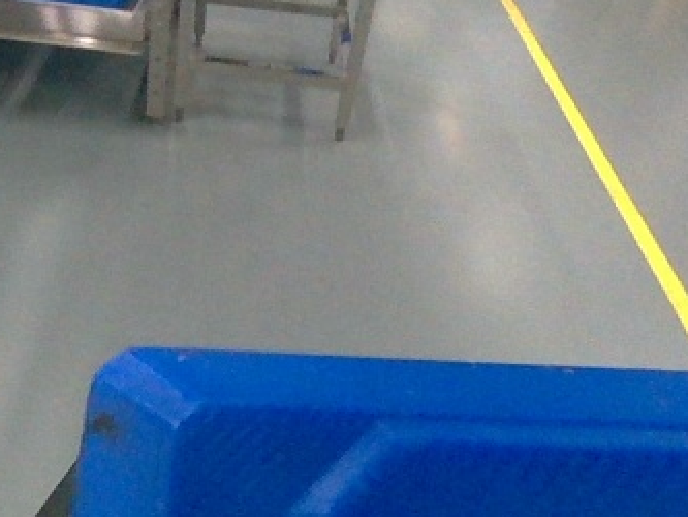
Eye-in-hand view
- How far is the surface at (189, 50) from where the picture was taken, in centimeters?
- 223.2 cm
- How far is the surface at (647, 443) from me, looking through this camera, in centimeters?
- 6.3 cm
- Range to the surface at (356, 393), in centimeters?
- 7.5 cm
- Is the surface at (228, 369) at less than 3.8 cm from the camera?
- nope
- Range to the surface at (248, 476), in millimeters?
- 72 mm
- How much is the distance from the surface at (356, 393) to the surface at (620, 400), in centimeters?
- 2.2 cm
